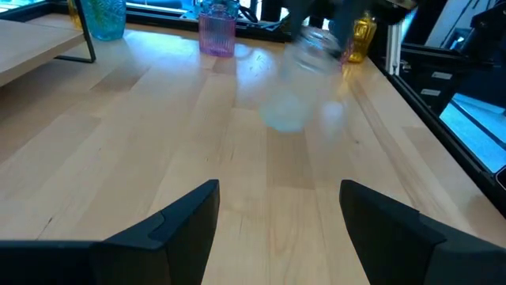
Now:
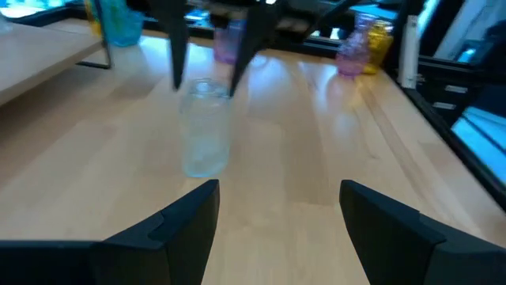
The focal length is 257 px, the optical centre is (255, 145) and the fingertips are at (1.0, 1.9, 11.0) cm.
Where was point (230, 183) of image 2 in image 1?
[214, 170]
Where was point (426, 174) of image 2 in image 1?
[410, 159]
